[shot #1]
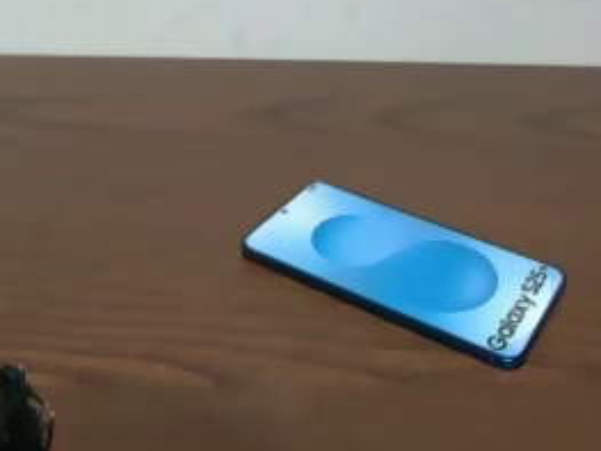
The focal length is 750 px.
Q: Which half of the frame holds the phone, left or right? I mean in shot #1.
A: right
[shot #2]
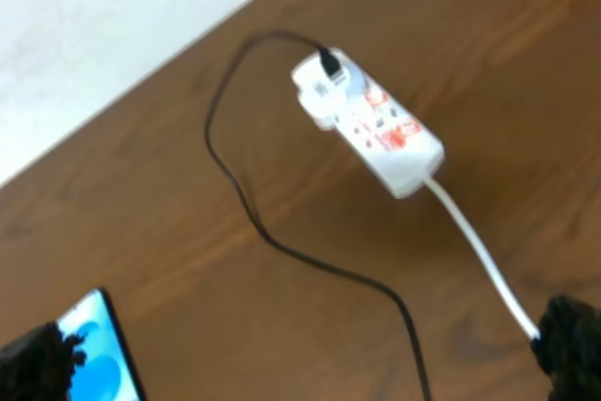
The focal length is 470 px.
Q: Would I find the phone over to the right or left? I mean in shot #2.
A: left
